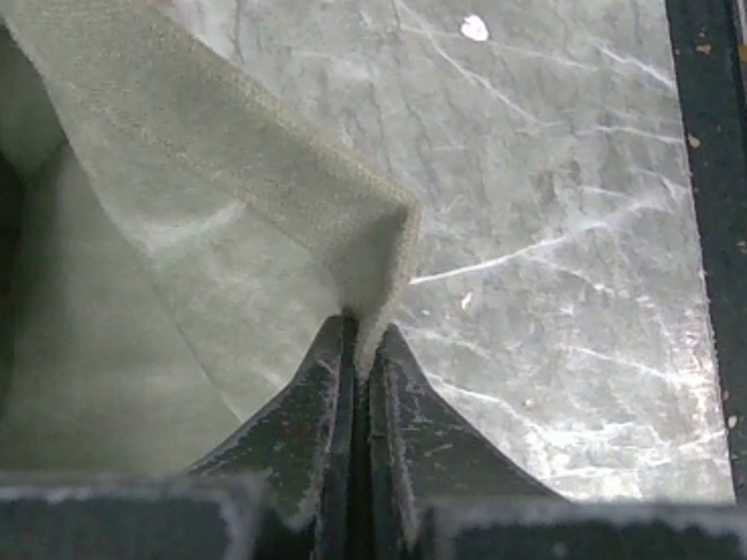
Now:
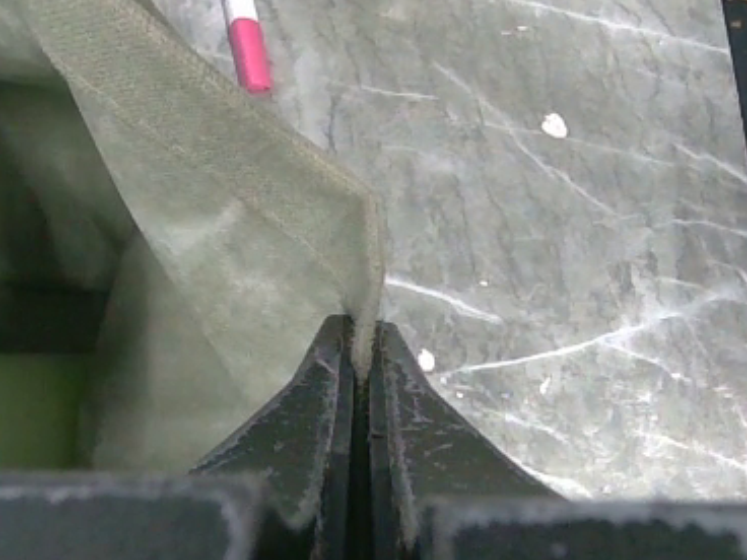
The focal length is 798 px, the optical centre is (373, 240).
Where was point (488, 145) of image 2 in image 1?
[405, 49]
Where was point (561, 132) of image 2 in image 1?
[481, 36]
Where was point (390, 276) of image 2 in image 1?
hidden
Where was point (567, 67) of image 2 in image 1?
out of view
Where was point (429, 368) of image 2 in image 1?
hidden
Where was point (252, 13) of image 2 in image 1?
out of view
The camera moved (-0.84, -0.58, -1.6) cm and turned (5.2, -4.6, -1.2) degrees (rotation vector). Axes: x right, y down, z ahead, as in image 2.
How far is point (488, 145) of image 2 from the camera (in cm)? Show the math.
In image 1: (405, 49)
Lens distortion: small
Corrected for the turn = (405, 49) rotated by (-5.2, 4.6, 1.2) degrees = (472, 125)
Disparity in y = 125 − 145 = -20 px
Pixels from centre = 125 − 240 = -115 px
Depth = (focal length × move down − pixels from centre × move ahead) ÷ disparity = (798 × (-0.58) − (-115) × (-1.6)) ÷ (-20) = (-462.84 − 184) ÷ (-20) = -646.84 ÷ (-20) = 32.3 cm
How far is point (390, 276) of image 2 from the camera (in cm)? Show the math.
In image 1: hidden, so can't triangulate
Depth ≈ 31.8 cm
